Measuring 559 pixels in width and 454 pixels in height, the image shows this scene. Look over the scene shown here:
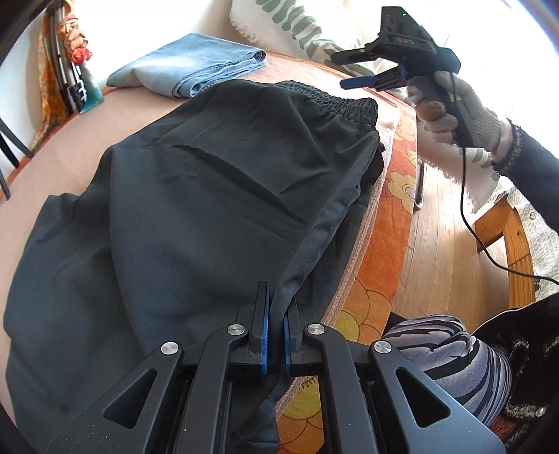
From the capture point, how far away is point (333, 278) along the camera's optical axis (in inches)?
5.56

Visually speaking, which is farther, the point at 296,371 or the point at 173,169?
the point at 173,169

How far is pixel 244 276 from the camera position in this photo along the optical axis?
4.92 inches

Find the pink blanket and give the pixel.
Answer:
[70,147]

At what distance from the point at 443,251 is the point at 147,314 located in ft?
4.34

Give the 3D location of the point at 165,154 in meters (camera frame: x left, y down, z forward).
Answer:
(0.097, -0.067, 0.163)

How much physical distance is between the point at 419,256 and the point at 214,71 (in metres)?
1.10

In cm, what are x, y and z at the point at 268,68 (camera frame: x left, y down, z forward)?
(1.4, -33.8, 35.2)

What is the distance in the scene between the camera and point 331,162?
0.17 meters

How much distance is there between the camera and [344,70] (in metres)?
0.45

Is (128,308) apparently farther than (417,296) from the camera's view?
No

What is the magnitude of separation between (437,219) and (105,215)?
1471 millimetres

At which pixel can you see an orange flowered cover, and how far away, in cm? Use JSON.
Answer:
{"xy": [394, 209], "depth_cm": 19.2}

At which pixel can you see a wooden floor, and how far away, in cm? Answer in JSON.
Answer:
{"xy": [440, 244], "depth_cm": 95.5}

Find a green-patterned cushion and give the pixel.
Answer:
(297, 31)

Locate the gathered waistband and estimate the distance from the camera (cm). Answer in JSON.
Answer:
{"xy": [335, 101], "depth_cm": 19.3}

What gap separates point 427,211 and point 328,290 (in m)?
1.29

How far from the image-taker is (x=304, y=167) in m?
0.17

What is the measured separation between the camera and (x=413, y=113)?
347 millimetres

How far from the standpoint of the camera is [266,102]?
0.18m

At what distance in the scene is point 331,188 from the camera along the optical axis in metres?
0.16

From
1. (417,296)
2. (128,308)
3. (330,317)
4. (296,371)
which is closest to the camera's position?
(296,371)
